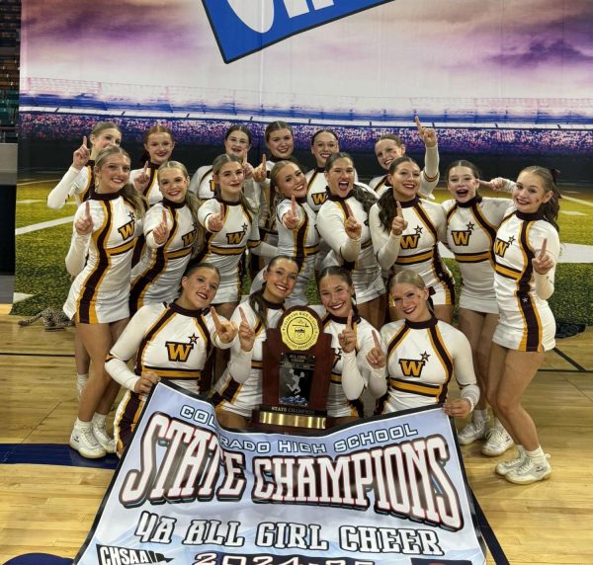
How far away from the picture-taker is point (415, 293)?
141 inches

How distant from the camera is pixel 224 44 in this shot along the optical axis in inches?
269

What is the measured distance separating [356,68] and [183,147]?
5.79ft

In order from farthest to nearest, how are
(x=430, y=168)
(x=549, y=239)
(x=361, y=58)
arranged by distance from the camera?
(x=361, y=58) > (x=430, y=168) > (x=549, y=239)

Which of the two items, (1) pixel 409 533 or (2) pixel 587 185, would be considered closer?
(1) pixel 409 533

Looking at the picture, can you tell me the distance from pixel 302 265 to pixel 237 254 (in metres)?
0.40

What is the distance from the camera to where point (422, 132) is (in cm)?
441

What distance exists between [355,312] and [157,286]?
1137 millimetres

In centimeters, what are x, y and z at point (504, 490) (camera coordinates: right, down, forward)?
(103, 103, 372)

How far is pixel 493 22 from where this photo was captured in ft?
22.6

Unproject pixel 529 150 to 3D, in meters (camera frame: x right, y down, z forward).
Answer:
(2.21, -1.25, 7.11)

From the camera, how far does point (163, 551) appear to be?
2.76m

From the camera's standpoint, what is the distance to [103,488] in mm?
3607

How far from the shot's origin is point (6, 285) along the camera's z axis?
28.3 feet

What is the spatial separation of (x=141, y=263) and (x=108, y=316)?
1.50 ft

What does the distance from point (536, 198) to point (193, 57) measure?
4.24 meters

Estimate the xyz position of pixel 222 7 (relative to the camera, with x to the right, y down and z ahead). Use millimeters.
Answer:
(-667, -2493, 6797)

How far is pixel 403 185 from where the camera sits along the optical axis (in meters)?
4.05

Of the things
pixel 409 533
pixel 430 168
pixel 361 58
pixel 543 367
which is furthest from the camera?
pixel 361 58

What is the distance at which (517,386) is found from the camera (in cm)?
366

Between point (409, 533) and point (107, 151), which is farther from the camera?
point (107, 151)

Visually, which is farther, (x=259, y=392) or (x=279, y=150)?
(x=279, y=150)

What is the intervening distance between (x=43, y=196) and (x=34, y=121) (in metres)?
0.70
